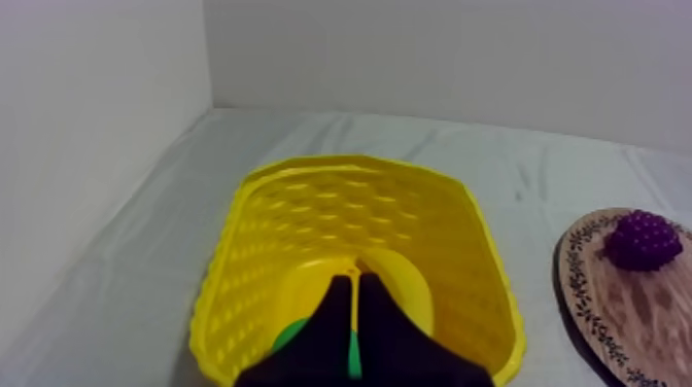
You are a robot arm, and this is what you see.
[request] What's the distance to the grapes at pixel (644, 239) from the camera position in millimeters? Digits only.
[reply] 360
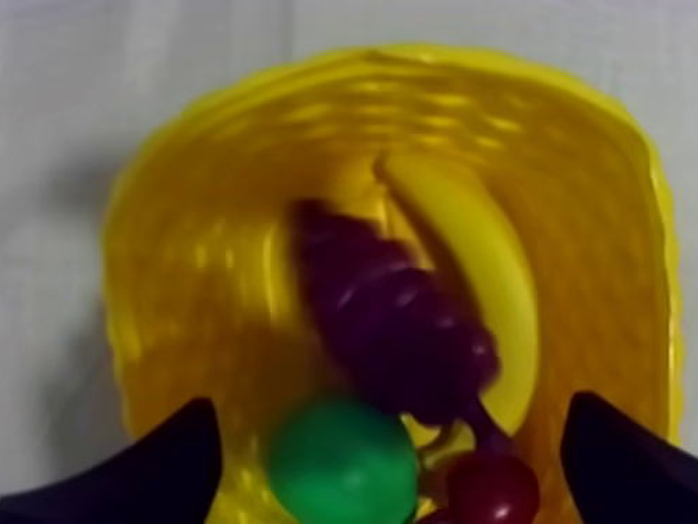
[request] What's the distance to the green fruit at pixel (343, 459) from the camera position in millimeters? Digits only.
[reply] 219
